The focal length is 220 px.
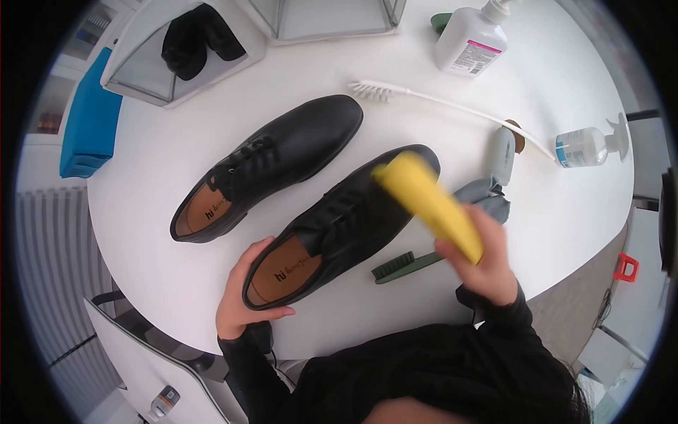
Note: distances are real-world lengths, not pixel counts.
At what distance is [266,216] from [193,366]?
0.555m

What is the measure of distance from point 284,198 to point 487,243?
263 millimetres

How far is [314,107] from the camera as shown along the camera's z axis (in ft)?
0.790

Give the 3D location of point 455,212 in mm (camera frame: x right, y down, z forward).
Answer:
(95, -9, 173)

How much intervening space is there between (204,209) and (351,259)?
213 millimetres

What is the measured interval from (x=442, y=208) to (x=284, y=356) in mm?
363

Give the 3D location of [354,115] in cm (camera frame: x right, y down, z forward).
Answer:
(0.9, -13.6, 25.1)

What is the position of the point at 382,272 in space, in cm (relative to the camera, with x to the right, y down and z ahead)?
(4.7, 6.7, 28.4)

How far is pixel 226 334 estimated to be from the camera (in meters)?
0.252

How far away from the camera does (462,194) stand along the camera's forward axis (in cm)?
27.1

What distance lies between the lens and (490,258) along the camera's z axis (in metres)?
0.178

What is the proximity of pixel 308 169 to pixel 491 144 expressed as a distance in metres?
0.281

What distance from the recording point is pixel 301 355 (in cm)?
32.7

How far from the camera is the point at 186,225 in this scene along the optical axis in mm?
248

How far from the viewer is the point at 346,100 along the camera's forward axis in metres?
0.252

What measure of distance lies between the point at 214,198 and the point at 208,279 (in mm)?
172

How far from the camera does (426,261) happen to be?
27.6 cm

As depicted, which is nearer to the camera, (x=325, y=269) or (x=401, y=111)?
(x=325, y=269)

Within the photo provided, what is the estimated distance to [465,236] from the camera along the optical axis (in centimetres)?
17.7

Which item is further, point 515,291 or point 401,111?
point 401,111
